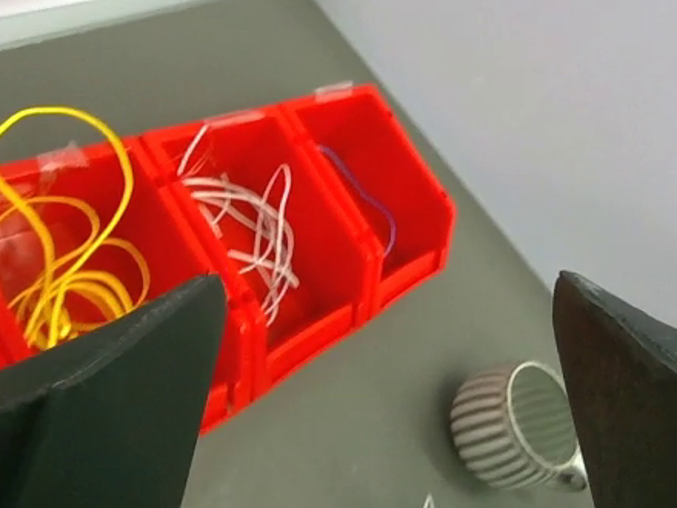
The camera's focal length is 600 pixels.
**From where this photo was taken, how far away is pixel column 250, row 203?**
49.7 centimeters

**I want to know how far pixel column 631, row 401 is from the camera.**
9.8 centimeters

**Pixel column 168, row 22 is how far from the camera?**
54.8 centimeters

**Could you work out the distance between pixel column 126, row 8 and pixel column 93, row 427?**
53.3 centimeters

